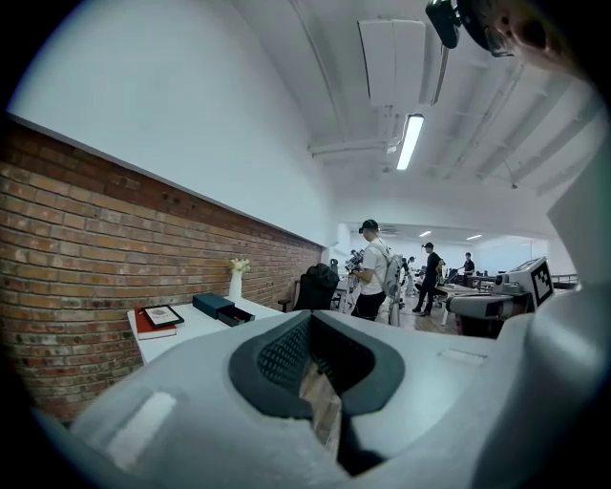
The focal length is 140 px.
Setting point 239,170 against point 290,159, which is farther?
point 290,159

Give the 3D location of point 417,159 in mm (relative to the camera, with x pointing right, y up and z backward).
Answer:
(2273, 1703, -2309)

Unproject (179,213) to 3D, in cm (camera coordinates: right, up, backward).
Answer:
(-75.3, 16.5, -68.0)

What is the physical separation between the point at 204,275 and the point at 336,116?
2401 mm

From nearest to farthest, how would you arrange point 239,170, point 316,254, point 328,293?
point 239,170 < point 328,293 < point 316,254

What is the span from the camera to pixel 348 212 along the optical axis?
3.433 meters

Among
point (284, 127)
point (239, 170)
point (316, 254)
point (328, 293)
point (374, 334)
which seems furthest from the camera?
point (316, 254)

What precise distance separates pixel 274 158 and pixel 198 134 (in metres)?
0.787

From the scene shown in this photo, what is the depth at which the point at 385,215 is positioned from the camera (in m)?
3.123

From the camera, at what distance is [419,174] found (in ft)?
9.115

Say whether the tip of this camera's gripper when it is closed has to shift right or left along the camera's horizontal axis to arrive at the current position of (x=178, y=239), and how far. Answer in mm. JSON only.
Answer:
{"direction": "left", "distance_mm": 773}

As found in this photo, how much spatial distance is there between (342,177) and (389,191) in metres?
1.208

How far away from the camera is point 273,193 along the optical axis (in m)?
1.333

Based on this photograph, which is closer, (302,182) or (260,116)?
(260,116)

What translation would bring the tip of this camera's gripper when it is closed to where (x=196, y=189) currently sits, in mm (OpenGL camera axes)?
(-615, 336, -537)

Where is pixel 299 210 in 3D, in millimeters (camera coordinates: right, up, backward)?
(-110, 410, -1890)

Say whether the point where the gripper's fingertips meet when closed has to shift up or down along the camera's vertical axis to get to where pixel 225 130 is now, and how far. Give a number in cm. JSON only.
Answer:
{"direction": "up", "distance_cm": 78.5}

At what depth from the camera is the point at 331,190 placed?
11.468 ft

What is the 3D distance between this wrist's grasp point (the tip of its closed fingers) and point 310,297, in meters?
1.784

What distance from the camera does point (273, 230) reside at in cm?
162.2

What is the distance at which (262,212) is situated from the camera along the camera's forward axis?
3.953ft

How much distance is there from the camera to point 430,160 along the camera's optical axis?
7.325 ft

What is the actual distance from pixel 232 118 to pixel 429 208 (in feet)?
12.905

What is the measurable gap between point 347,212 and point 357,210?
260mm

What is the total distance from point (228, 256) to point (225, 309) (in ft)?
1.510

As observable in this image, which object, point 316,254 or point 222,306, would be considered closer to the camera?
point 222,306

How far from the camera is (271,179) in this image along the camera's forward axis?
127.6 cm
